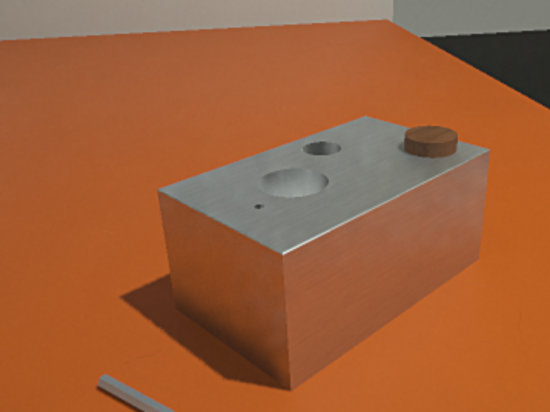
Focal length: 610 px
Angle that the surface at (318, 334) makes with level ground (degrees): 90 degrees
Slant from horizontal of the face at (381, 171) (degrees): 0 degrees
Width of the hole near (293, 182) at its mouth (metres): 0.039 m
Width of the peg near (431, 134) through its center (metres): 0.032 m
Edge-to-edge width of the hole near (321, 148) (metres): 0.024 m
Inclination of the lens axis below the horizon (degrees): 26 degrees
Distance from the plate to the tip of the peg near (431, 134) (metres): 0.009 m
